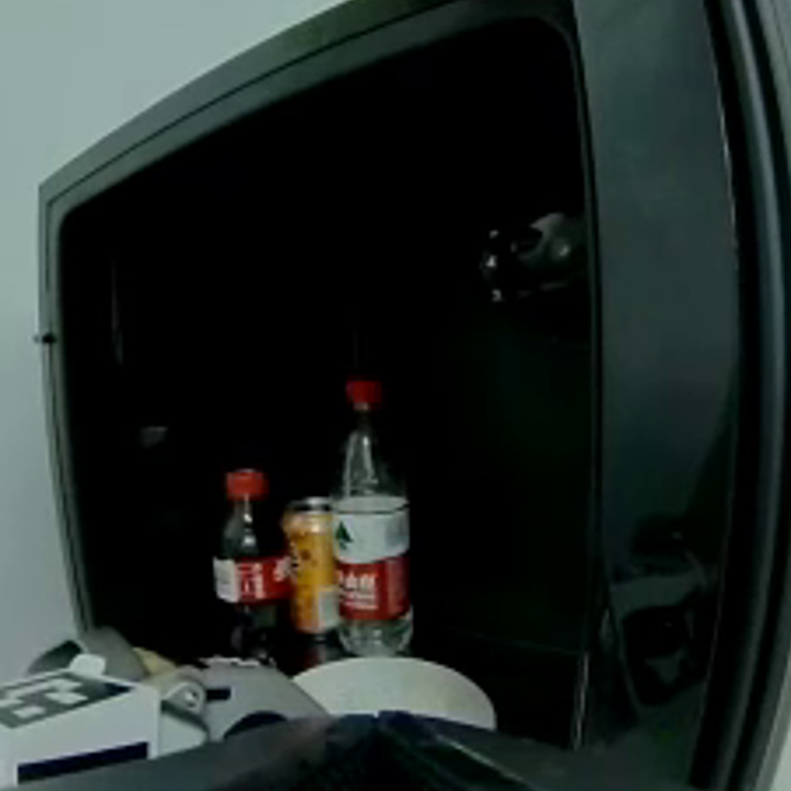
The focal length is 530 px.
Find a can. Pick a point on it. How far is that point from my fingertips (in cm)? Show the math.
Where the fingertips would meet: at (350, 716), depth ≈ 10.7 cm
Can: at (316, 600), depth ≈ 41.7 cm
Ahead = object depth − fingertip depth = 41.7 − 10.7 = 31.0 cm
Right of the fingertips ≈ -4.7 cm
Down from the fingertips ≈ 5.4 cm
Total distance = √(ahead² + right² + down²) = √(31.0² + (-4.7)² + 5.4²) = 31.8 cm
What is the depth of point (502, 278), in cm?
21.3
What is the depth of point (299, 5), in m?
0.572
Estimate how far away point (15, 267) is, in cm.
51.6
